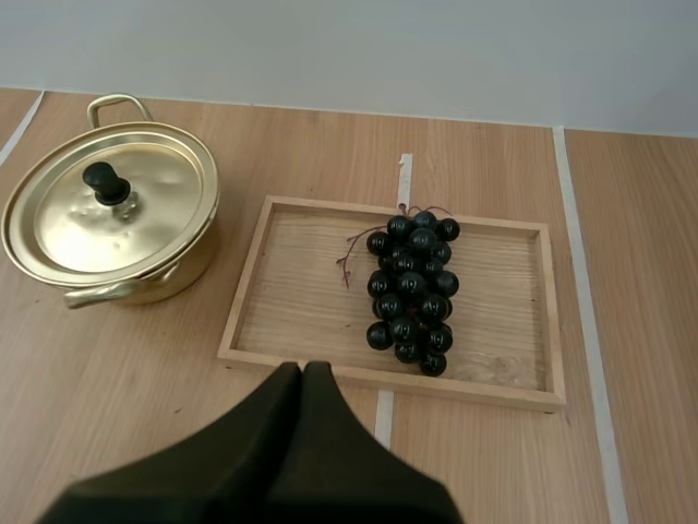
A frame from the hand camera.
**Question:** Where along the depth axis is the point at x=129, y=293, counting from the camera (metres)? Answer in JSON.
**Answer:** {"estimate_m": 0.292}

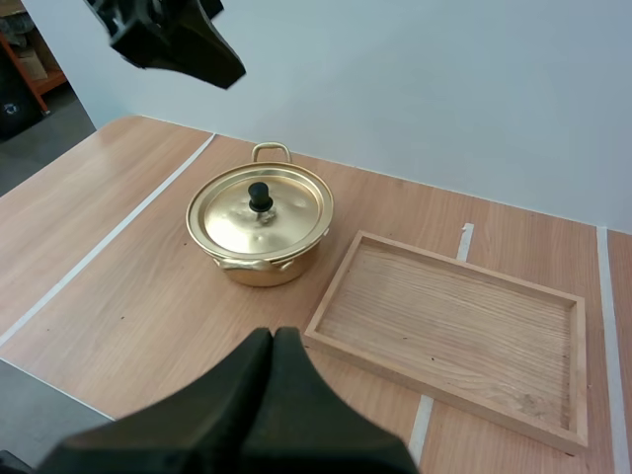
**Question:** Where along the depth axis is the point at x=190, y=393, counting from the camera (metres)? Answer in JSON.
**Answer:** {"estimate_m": 0.072}

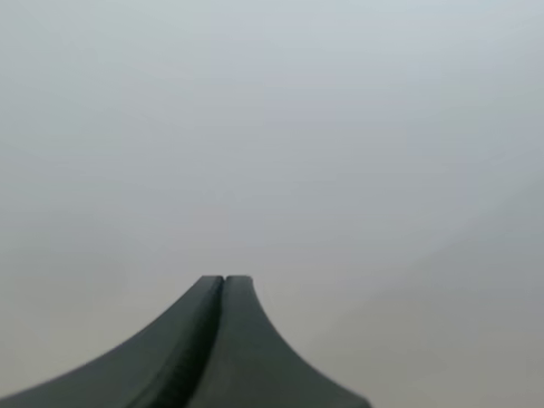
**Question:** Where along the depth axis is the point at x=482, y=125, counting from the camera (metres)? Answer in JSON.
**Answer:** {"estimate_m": 0.505}

